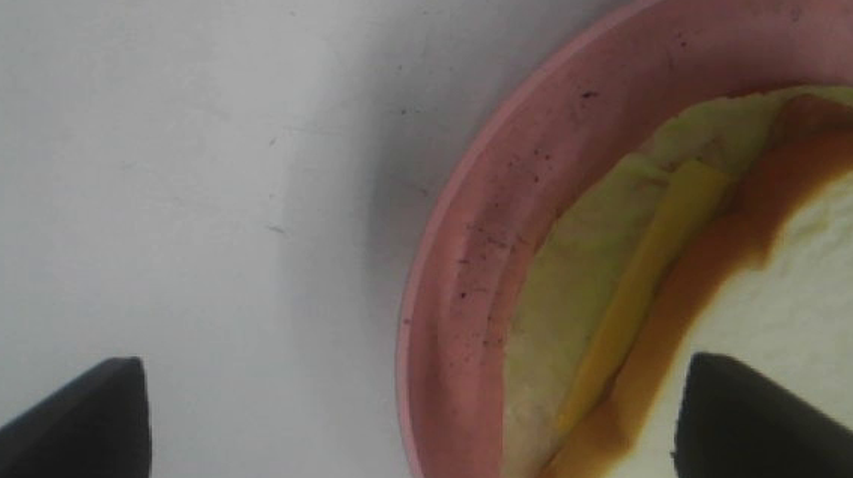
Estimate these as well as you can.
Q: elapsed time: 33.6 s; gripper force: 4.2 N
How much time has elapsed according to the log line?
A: The elapsed time is 33.6 s.
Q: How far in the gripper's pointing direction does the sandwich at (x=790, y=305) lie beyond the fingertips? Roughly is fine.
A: 5 cm
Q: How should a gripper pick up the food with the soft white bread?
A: Grip it gently from the sides so the bread isn't squashed and the filling doesn't slip out.
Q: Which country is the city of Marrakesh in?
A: Morocco
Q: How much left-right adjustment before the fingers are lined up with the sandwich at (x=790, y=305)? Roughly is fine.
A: Right by 9 cm
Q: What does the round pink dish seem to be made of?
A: It seems to be made of plastic.
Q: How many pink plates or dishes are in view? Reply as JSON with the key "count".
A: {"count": 1}
